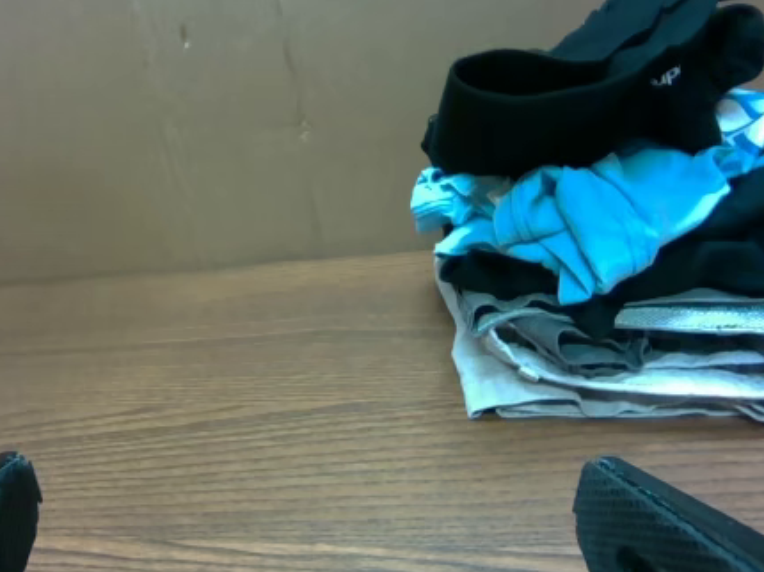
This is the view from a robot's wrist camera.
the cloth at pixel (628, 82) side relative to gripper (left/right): right
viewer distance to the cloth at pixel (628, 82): 0.287 m
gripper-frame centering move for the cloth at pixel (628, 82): right 0.160 m, up 0.040 m
